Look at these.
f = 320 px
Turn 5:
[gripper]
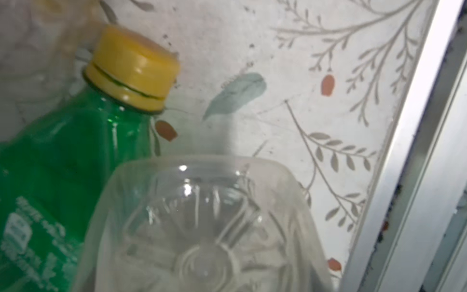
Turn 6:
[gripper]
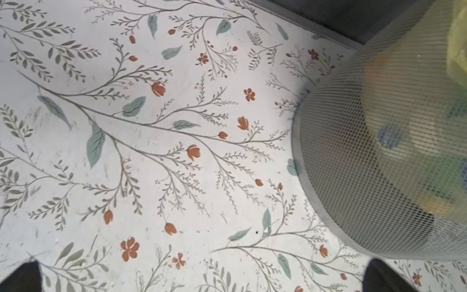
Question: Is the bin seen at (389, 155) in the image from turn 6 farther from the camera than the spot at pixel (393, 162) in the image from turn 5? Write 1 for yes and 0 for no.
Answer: 1

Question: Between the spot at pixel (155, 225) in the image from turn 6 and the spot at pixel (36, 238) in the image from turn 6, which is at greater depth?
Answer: spot at pixel (155, 225) in the image from turn 6

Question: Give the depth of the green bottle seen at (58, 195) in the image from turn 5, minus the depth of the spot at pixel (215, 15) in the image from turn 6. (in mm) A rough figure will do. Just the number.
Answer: -304

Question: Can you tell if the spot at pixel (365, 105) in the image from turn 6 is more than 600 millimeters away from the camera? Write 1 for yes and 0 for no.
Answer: 0

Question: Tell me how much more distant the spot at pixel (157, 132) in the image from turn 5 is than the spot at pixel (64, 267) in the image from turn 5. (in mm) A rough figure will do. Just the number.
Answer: 27

